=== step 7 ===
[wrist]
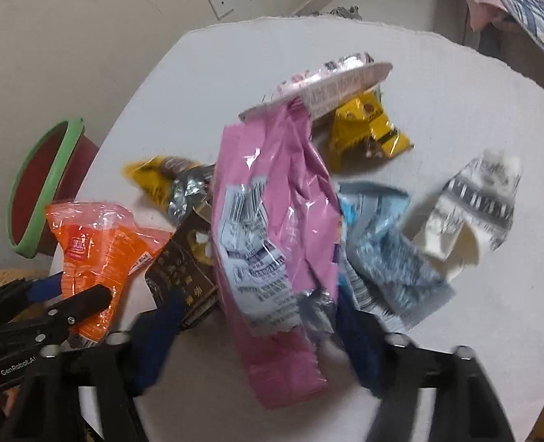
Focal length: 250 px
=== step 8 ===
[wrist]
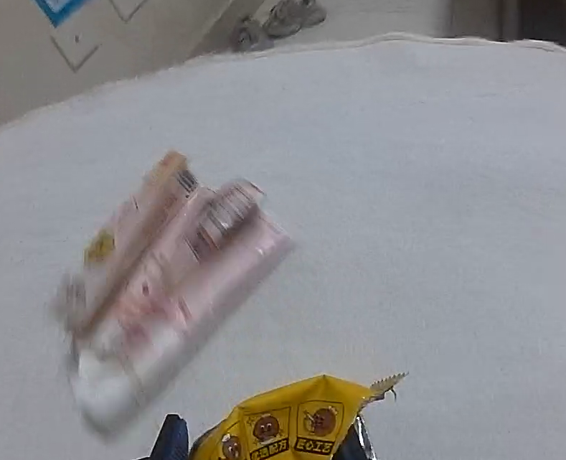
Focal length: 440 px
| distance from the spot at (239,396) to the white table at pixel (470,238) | 10.7 cm |
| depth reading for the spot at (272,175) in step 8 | 20.5 cm |
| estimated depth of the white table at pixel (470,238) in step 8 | 16.2 cm |
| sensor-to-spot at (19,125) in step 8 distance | 32.5 cm |
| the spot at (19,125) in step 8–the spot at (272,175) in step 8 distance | 25.8 cm |
